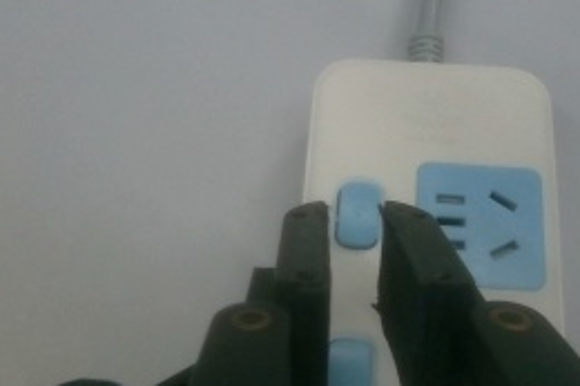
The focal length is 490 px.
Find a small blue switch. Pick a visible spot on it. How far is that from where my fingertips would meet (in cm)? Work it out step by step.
Where the fingertips would meet: pixel (349, 237), depth ≈ 11.2 cm
Small blue switch: pixel (358, 219), depth ≈ 13.3 cm
Forward = object depth − fingertip depth = 13.3 − 11.2 = 2.1 cm
Right of the fingertips ≈ 0.4 cm
Down from the fingertips ≈ -0.4 cm
Straight-line distance = √(forward² + right² + down²) = √(2.1² + 0.4² + (-0.4)²) = 2.2 cm
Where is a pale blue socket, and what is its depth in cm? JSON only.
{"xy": [480, 228], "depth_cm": 13.1}
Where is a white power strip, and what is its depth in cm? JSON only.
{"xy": [431, 110], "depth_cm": 14.2}
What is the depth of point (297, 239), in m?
0.087
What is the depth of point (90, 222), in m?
0.167
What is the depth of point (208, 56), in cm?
18.3
